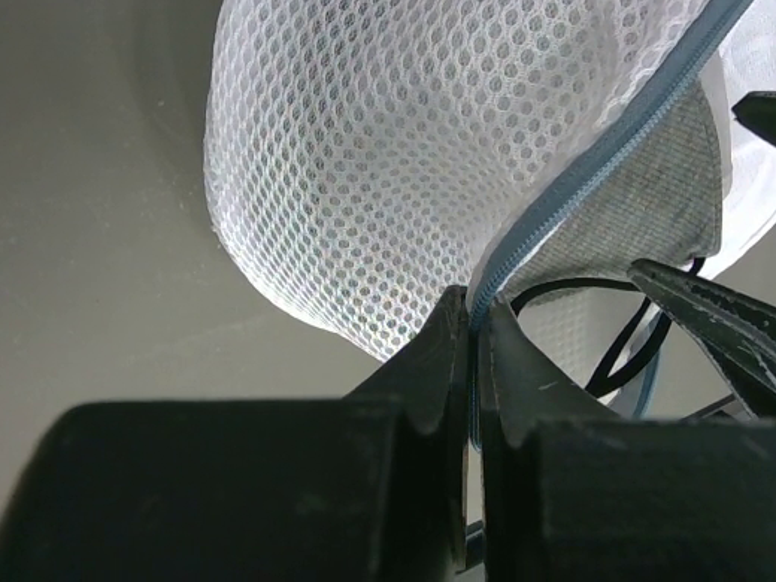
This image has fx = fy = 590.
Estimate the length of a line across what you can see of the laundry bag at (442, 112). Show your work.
True size ≈ 15.4 cm
Edges: (208, 112), (728, 112)
Apparent size = 728 - 208 = 520 px
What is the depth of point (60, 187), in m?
0.172
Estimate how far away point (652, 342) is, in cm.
20.6
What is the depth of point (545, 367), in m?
0.091
